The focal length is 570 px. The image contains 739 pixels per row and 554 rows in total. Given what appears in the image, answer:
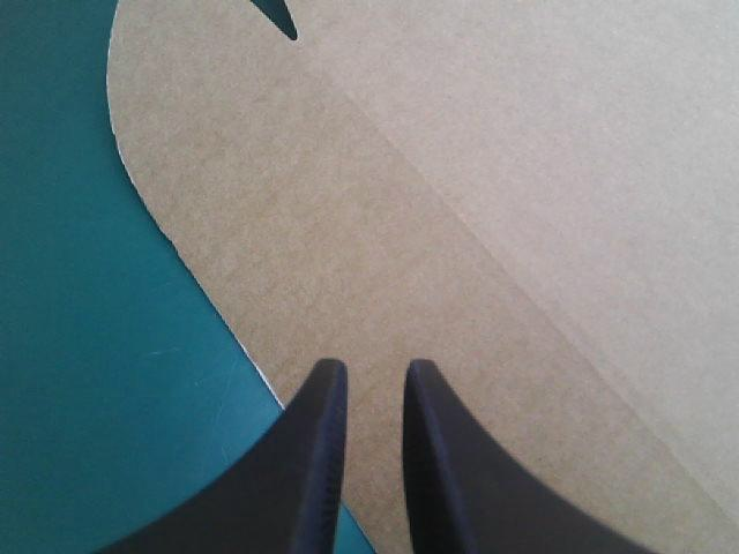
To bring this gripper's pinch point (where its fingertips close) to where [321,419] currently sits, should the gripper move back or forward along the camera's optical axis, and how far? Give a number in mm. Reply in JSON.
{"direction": "back", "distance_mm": 31}

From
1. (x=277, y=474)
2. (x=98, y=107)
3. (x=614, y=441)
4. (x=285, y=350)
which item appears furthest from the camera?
(x=98, y=107)

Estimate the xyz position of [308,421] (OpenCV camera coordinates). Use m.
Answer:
(-0.009, 0.027, 0.091)

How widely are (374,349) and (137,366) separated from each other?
9.7cm

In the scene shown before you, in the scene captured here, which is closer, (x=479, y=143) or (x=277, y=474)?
(x=277, y=474)

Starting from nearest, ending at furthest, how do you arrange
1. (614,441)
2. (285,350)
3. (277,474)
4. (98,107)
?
(277,474) → (614,441) → (285,350) → (98,107)

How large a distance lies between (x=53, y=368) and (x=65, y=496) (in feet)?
0.161

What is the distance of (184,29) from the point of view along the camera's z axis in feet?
0.863

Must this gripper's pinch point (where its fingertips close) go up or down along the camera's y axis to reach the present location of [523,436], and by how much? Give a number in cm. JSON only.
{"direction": "down", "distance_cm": 2.9}

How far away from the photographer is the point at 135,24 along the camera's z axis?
0.901 ft

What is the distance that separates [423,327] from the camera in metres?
0.205

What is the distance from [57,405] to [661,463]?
0.218m

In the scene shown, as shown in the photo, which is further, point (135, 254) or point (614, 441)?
point (135, 254)

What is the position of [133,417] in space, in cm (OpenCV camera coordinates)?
(-9.1, 6.5, 22.3)

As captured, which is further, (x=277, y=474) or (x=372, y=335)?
(x=372, y=335)

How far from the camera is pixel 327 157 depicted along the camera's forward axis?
0.228 metres

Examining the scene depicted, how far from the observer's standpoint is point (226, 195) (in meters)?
0.240

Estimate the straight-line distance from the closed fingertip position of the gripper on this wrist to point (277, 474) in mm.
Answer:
48

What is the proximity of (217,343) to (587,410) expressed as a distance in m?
0.140

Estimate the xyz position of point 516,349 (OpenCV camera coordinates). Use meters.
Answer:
(0.050, 0.033, 0.193)

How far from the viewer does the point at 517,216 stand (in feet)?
0.665

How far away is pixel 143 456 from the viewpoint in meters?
0.218

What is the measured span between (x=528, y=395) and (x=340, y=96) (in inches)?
5.25

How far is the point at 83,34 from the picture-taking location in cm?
28.6

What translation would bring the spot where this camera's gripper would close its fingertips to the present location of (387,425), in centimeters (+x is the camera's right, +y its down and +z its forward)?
(0.5, 3.0, 7.9)

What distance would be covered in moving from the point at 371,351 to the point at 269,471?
13.3 cm

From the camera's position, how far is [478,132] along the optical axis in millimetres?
214
